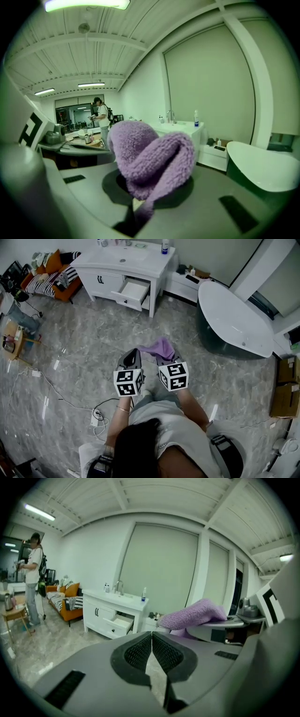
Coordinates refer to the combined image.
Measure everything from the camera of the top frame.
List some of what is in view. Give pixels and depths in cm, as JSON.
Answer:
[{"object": "purple cloth", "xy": [144, 158], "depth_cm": 5.5}]

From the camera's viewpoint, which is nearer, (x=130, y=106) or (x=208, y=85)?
(x=208, y=85)

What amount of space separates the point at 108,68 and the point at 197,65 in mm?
2851

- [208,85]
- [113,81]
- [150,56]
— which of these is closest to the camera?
[208,85]

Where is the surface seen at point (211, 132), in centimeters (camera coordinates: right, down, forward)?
(102.5, 20.4, 97.0)

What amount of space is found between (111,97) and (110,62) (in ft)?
8.765

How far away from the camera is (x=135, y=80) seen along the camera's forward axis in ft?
7.912

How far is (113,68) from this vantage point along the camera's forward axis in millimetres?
2208

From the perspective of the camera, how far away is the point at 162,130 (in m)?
0.952

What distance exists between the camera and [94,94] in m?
3.715

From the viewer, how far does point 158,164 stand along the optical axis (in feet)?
0.176

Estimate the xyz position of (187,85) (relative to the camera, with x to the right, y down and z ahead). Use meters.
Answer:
(0.706, -0.683, 1.181)

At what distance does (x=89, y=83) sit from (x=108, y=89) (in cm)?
198.8

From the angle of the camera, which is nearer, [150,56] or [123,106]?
[150,56]

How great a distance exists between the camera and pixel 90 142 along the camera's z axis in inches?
56.02

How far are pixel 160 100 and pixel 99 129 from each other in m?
4.350

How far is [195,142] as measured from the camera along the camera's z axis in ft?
2.672

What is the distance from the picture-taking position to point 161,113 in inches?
64.19
